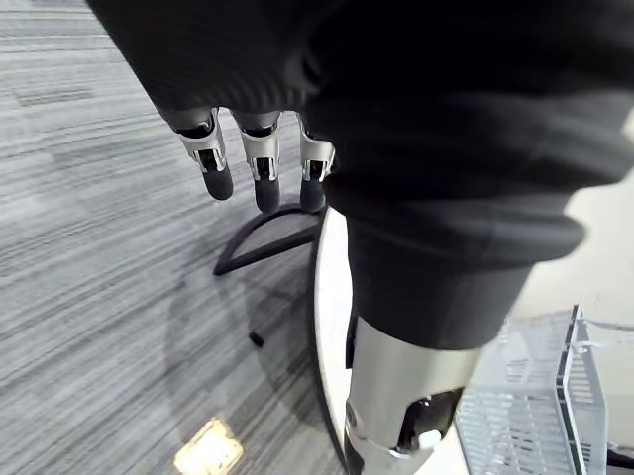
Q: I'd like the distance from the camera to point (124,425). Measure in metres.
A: 0.575 m
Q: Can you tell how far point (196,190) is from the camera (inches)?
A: 30.5 in
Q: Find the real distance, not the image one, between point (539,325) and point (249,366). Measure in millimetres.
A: 683 mm
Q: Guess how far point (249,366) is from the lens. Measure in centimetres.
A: 77.2 cm
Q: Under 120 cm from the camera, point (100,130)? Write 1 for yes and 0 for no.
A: 1
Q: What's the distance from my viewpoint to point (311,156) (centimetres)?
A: 14.1 cm
